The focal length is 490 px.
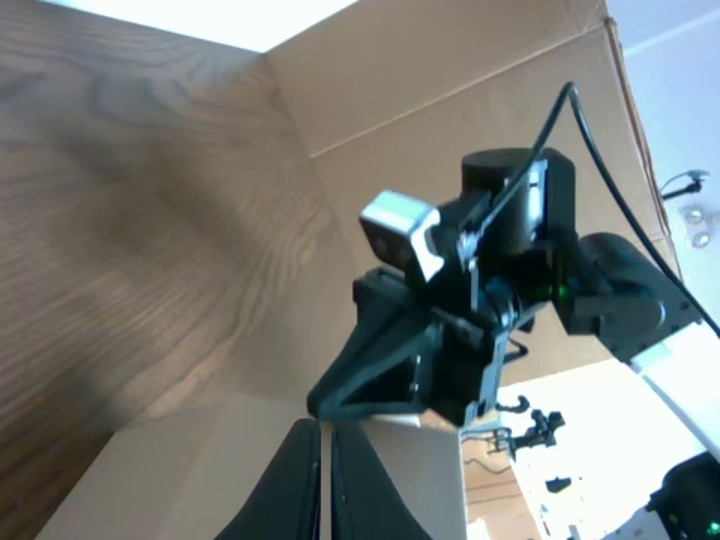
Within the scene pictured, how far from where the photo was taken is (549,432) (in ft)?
7.612

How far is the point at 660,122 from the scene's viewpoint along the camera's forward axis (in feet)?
9.448

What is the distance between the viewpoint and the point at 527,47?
0.846 metres

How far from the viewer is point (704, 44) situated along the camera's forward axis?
2.743 m

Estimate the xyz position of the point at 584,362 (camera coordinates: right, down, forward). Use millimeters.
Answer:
(429, 178, 967)

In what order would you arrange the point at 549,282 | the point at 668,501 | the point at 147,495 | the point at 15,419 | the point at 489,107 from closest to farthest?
the point at 147,495 → the point at 15,419 → the point at 549,282 → the point at 668,501 → the point at 489,107

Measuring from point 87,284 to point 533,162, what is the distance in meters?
0.313

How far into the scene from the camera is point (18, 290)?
285 mm

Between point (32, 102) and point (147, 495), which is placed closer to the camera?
point (147, 495)

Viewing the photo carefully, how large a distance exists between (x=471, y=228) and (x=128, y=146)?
328mm

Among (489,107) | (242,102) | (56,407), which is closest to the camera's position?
(56,407)

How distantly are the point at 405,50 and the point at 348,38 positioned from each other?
0.350 ft

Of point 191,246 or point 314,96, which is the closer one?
point 191,246

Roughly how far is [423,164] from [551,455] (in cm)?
198.2

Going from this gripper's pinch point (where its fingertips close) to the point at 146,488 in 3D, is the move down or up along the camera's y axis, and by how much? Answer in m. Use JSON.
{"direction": "down", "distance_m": 0.078}

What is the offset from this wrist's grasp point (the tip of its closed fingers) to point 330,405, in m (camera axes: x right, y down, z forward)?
(-0.008, 0.039, 0.165)

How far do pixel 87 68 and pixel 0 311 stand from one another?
10.03 inches

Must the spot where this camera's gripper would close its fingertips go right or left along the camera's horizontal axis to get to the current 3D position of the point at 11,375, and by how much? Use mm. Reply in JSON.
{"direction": "left", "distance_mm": 192}

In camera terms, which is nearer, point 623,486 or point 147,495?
point 147,495

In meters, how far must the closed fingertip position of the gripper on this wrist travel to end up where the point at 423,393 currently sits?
0.206

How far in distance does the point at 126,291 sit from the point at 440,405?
25.3 cm

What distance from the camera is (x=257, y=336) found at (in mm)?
537

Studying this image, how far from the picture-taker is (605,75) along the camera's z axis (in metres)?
0.842

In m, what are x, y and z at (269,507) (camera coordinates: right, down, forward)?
(-0.011, 0.030, 0.060)

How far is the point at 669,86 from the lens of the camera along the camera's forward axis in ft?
9.254

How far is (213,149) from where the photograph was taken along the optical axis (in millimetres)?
590

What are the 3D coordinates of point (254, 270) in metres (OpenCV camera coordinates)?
(-0.130, 0.001, 0.586)
